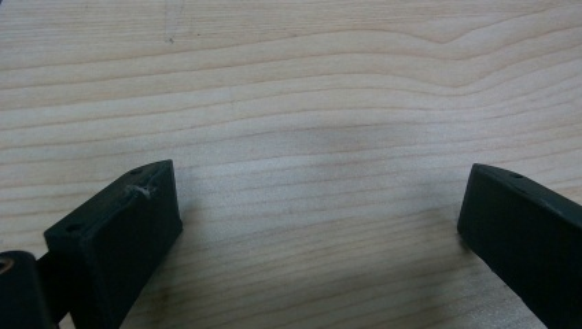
How far off is the spot at pixel (276,309) from the spot at pixel (77,148)? [centimeters]
Answer:
~9.2 cm.
How far off is the spot at pixel (250,140) from the spot at pixel (405,207)? [centimeters]
Answer:
~6.0 cm.
How far off is the spot at pixel (63,74) from the spot at pixel (342,128)? [centimeters]
Answer:
~11.8 cm.
Depth to the spot at pixel (63,74), please. [centimeters]
Answer:
~12.4 cm.
So is the spot at pixel (405,207) further from the camera than 5.3 cm, would you say?
Answer:
Yes.
